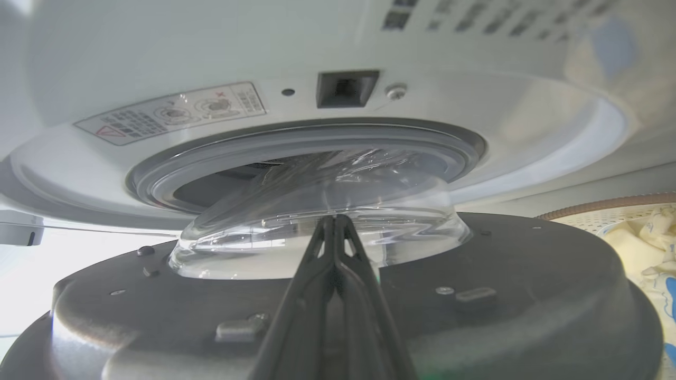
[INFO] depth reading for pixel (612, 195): 29.8 cm
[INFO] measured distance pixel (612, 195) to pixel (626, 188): 1.5 cm
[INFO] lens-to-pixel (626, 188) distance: 28.7 cm
